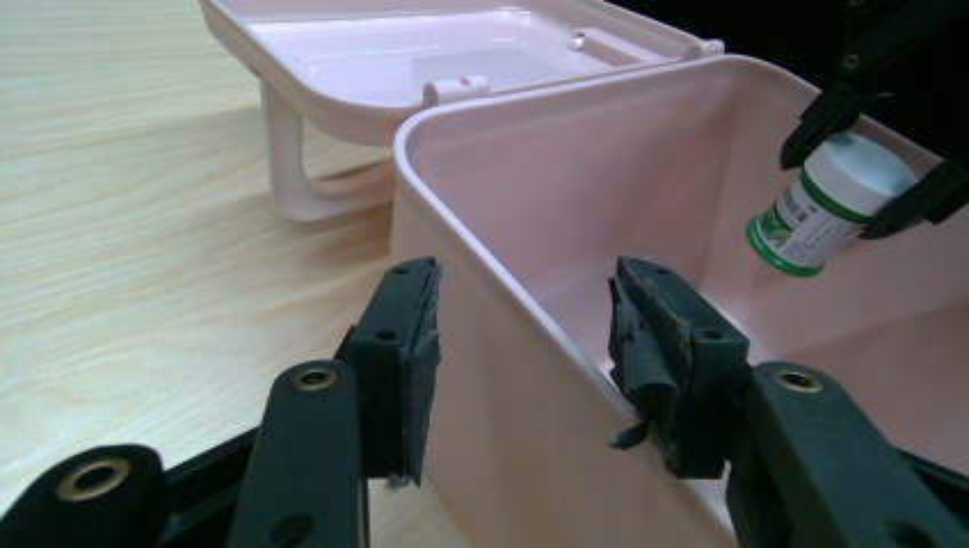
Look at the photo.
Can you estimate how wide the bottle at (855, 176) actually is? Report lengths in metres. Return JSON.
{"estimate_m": 0.03}
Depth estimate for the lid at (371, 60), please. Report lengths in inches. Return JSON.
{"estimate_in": 10}
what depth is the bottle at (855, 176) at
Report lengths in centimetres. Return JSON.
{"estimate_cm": 20}
